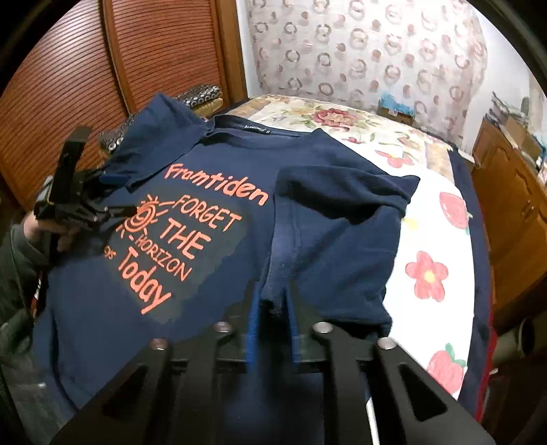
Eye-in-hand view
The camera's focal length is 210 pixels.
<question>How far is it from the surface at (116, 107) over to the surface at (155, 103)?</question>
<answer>around 60.2 centimetres</answer>
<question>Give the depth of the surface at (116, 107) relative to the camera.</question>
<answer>around 60.2 centimetres</answer>
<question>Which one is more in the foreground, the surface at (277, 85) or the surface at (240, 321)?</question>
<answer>the surface at (240, 321)</answer>
